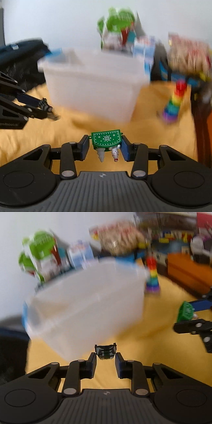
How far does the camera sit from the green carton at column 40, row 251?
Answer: roughly 42.1 centimetres
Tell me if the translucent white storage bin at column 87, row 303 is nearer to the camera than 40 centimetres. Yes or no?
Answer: yes
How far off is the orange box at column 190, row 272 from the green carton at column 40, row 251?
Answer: roughly 63.5 centimetres
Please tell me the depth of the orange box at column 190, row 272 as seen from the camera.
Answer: roughly 37.3 centimetres
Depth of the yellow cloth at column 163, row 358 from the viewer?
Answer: roughly 22.8 centimetres
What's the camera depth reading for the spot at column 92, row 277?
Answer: roughly 35.4 centimetres
